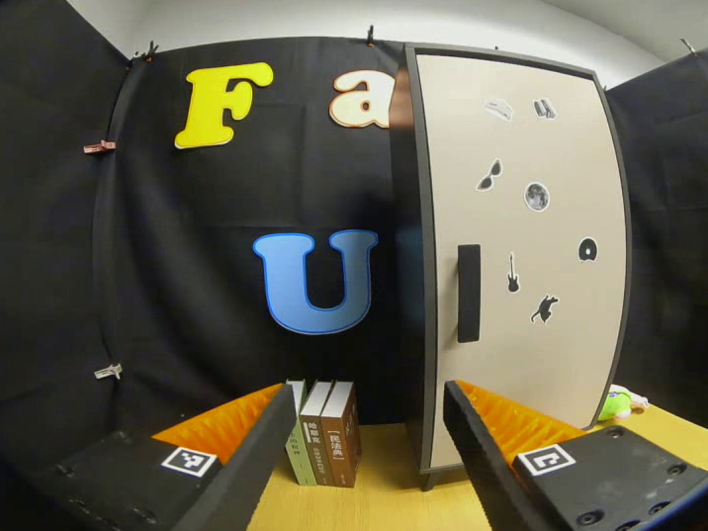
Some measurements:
Question: Point (508, 193) vs point (306, 366): is the first one farther from the camera? Write 1 for yes and 0 for no.
Answer: 0

Question: How far is the cabinet near (517, 253) from me, looking through this camera (millimeters)?
Answer: Approx. 393 millimeters

Question: What depth does the camera see point (216, 63) at (millimeters)?
Answer: Approx. 726 millimeters

Question: Pick the nearer of point (177, 52) and point (547, 261).
Answer: Point (547, 261)

Question: From this vantage point, how far off is point (326, 94) (millimeters)?
Answer: Approx. 800 millimeters

